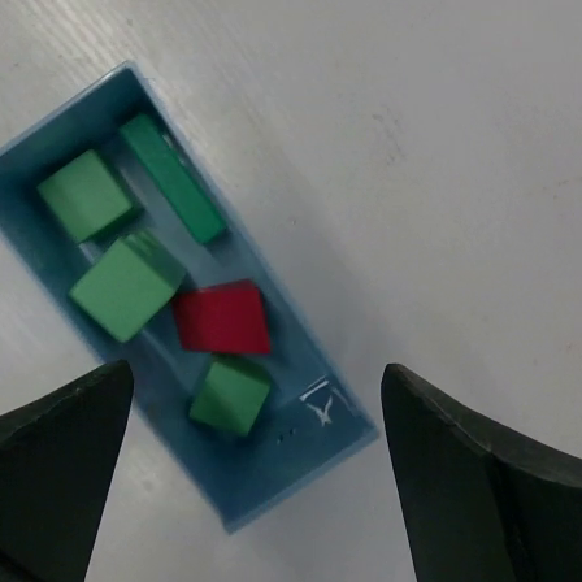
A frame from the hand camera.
Shifting the gripper to the camera's right: is that moving closer to the plain green cube located at (87,200)? Return JSON.
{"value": "no"}
If one person said the red block located at (220,318) is left of the plain green cube located at (87,200) and another said the plain green cube located at (87,200) is left of the red block located at (220,318), which claim would be wrong, the first claim or the second claim? Return JSON.
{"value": "the first claim"}
